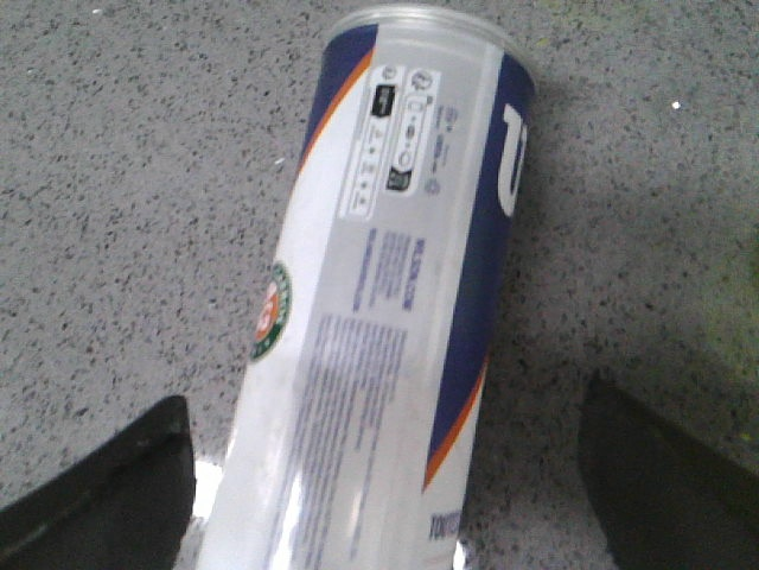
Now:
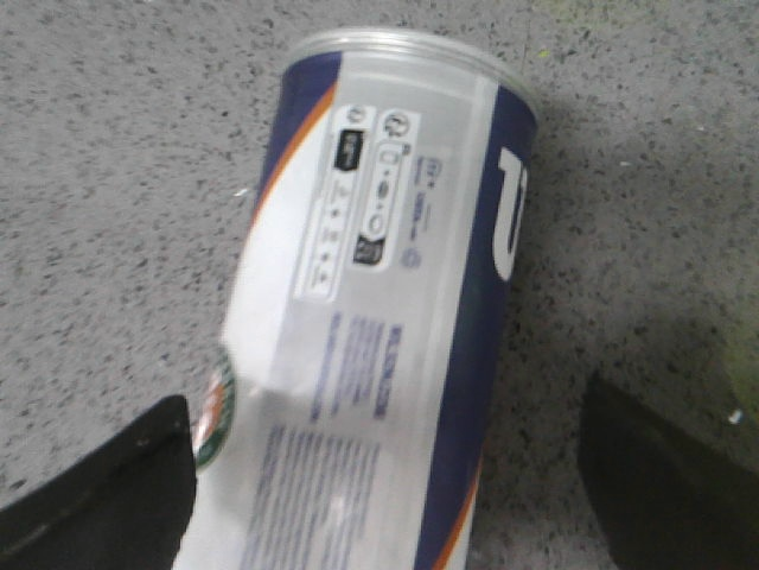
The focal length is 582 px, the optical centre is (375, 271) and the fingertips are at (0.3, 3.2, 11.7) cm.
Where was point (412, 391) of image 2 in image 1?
[433, 290]
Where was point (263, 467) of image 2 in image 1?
[315, 347]
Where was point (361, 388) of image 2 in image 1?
[392, 287]
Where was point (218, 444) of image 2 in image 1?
[276, 337]
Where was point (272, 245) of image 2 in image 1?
[320, 178]
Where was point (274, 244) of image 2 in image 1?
[322, 178]
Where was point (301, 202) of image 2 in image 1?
[344, 143]
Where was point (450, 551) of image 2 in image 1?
[461, 425]
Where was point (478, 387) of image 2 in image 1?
[484, 296]
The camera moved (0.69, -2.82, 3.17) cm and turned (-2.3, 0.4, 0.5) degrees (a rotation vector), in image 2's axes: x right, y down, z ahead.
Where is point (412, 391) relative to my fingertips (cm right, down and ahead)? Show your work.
In image 1: (433, 290)
Lens distortion: small
Without the rotation = (433, 290) rotated by (2.3, -0.4, -0.5) degrees = (429, 266)
Disparity in y = 266 - 391 = -125 px
Pixels from centre = 266 - 271 = -5 px
Depth = (focal length * move down - pixels from centre * move ahead) / disparity = (582 * (-2.82) - (-5) * 3.17) / (-125) = (-1641.24 - (-15.85)) / (-125) = -1625.39 / (-125) = 13.0 cm
Right of the camera = (x - centre x) * depth / focal length = (412 - 375) * 13.0 / 582 = 0.8 cm
Down from the camera = (y - centre y) * depth / focal length = (391 - 271) * 13.0 / 582 = 2.7 cm
From the fingertips = (right, down, depth) - fingertips = (0.8, 2.7, 13.0) - (0.3, 3.2, 11.7) = (0.5, -0.5, 1.3) cm
Is that point where the fingertips would close? maybe
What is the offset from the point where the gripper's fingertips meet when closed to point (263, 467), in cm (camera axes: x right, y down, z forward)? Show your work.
In image 1: (315, 347)
Lens distortion: small
Without the rotation = (315, 347) rotated by (2.3, -0.4, -0.5) degrees = (312, 324)
Disparity in y = 324 - 467 = -143 px
Pixels from centre = 324 - 271 = 53 px
Depth = (focal length * move down - pixels from centre * move ahead) / disparity = (582 * (-2.82) - 53 * 3.17) / (-143) = (-1641.24 - 168.01) / (-143) = -1809.25 / (-143) = 12.7 cm
Right of the camera = (x - centre x) * depth / focal length = (263 - 375) * 12.7 / 582 = -2.4 cm
Down from the camera = (y - centre y) * depth / focal length = (467 - 271) * 12.7 / 582 = 4.3 cm
From the fingertips = (right, down, depth) - fingertips = (-2.4, 4.3, 12.7) - (0.3, 3.2, 11.7) = (-2.7, 1.1, 1.0) cm
Is that point where the fingertips would close? maybe
